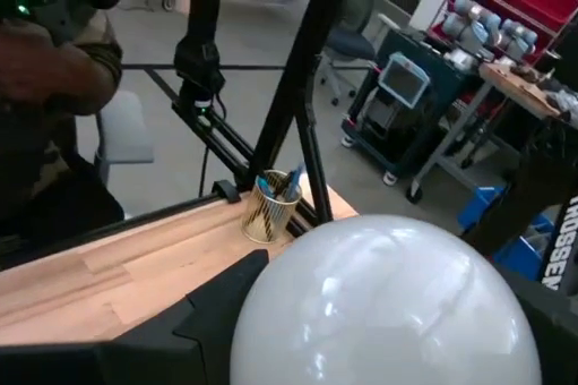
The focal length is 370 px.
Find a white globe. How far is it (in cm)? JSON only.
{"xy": [386, 311], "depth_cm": 6.8}
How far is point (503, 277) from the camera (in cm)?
8.6
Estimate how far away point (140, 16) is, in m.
2.840
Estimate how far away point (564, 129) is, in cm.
39.4
